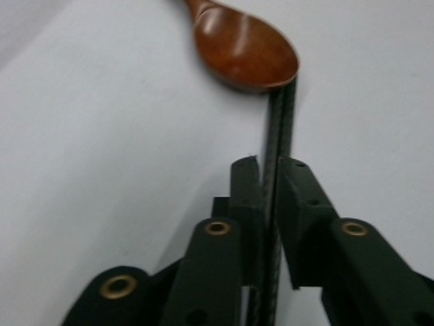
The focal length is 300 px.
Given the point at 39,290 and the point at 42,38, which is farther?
the point at 42,38

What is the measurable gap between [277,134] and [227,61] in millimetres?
45

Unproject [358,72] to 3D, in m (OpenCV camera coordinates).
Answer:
(0.080, -0.051, 0.160)

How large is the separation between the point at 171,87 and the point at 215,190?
60 mm

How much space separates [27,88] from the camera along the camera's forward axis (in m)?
0.152

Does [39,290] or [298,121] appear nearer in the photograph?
[39,290]

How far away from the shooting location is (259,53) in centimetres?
15.0

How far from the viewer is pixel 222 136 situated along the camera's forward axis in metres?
0.142

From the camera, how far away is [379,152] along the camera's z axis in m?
0.139

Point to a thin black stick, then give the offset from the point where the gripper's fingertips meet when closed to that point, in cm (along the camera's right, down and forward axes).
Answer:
(278, 122), offset (1.1, -2.7, 2.8)

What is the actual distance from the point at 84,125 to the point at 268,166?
0.089 meters

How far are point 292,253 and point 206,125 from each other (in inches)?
3.33

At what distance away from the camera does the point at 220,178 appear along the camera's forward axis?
5.23 inches

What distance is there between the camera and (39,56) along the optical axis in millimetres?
161

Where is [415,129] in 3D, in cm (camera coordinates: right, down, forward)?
(10.4, -1.7, 14.5)

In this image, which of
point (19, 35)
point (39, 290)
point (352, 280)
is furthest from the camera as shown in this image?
point (19, 35)

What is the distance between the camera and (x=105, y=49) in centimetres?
16.4

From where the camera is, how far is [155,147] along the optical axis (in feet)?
0.457
